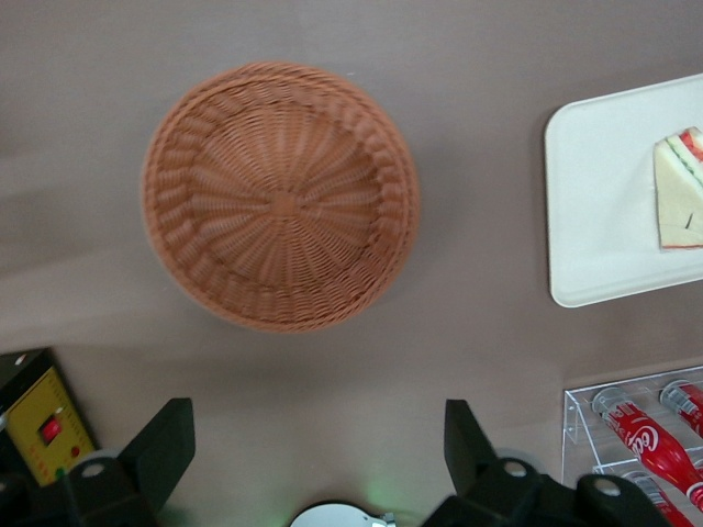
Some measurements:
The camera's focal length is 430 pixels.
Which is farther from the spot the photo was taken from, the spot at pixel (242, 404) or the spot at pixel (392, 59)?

spot at pixel (242, 404)

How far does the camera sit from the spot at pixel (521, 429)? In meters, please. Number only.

0.663

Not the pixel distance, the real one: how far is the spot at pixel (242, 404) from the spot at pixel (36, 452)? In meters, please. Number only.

0.242

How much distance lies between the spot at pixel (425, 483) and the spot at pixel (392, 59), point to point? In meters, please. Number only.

0.627

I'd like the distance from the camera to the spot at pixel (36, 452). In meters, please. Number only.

0.503

